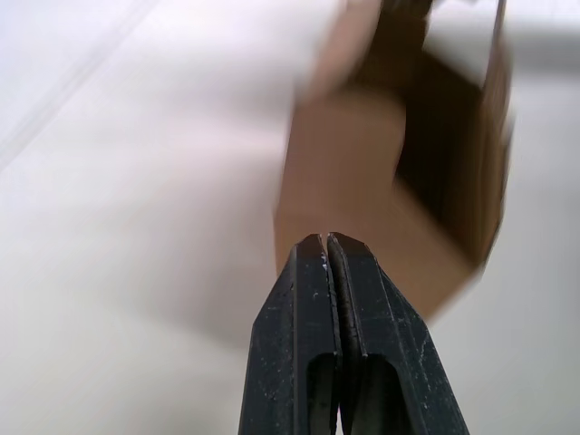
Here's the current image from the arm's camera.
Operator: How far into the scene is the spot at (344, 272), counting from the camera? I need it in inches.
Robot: Around 3 in.
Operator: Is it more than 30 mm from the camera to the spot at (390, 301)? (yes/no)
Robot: yes
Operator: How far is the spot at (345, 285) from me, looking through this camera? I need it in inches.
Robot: It's 3 in away.
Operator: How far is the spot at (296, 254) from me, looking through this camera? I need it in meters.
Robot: About 0.08 m.
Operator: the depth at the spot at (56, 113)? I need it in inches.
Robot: The spot at (56, 113) sits about 9 in away.
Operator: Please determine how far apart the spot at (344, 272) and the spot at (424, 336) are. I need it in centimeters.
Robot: That's roughly 2 cm.
